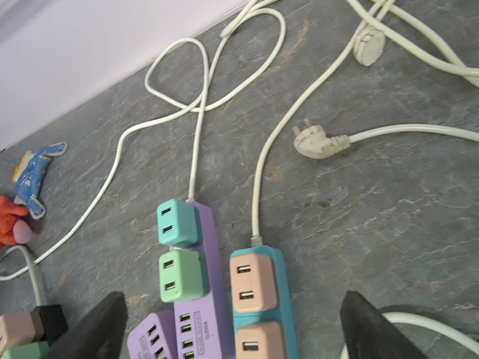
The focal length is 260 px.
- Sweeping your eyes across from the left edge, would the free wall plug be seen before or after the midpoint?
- after
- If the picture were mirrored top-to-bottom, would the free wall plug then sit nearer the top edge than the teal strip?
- no
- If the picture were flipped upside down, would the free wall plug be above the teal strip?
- no
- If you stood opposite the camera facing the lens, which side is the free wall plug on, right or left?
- left
